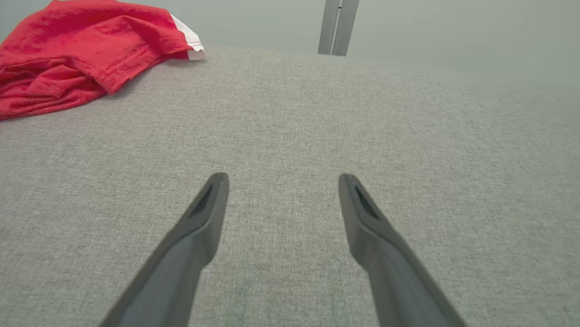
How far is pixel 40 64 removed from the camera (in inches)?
8.64

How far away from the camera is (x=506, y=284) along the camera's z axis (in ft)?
0.514

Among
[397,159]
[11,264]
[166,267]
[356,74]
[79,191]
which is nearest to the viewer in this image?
[166,267]

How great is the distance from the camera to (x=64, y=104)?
9.08 inches

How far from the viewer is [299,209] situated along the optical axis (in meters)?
0.178

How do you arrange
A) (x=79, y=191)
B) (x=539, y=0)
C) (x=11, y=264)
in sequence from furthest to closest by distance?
(x=539, y=0) → (x=79, y=191) → (x=11, y=264)

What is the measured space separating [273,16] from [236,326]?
67.9 centimetres

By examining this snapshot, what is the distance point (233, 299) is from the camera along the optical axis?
0.138m

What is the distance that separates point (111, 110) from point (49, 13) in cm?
11.1

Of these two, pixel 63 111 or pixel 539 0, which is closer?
pixel 63 111

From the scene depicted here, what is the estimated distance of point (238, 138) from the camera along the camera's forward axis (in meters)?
0.221

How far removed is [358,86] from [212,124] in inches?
6.68

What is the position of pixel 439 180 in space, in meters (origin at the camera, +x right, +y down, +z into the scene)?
(0.111, 0.012, 0.208)

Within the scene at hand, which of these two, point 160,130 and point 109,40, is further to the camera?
point 109,40

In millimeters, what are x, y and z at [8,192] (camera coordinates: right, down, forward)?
(-188, 19, 166)

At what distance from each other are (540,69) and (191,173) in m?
0.950

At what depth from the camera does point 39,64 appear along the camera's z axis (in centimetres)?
21.9

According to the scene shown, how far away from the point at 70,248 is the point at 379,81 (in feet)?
1.061

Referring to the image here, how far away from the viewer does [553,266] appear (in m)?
0.166

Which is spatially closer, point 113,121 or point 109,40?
point 113,121

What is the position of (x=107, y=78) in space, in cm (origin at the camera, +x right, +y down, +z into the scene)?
(-16.5, -7.7, 23.6)

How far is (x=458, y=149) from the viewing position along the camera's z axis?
0.778 ft

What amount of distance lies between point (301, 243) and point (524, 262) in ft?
0.449
